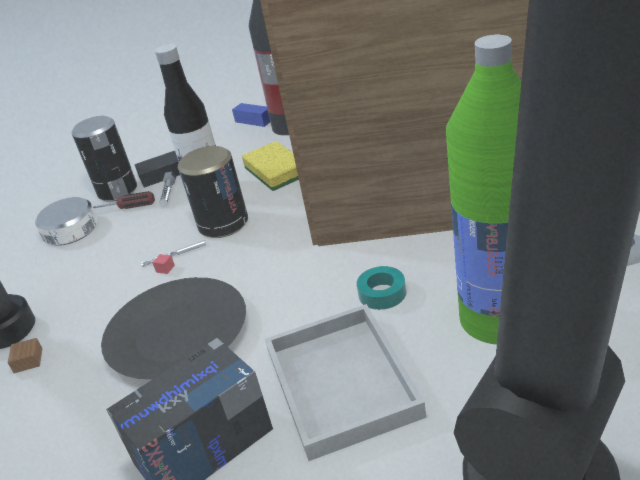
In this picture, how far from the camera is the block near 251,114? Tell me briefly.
Approximately 1254 mm.
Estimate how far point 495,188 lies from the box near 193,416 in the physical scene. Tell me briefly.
Somewhere around 334 mm.
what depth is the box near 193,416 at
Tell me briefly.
622 mm, roughly.
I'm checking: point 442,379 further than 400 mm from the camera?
yes
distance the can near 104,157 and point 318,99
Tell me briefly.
Looks like 423 mm.
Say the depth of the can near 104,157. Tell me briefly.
Looks like 1079 mm.
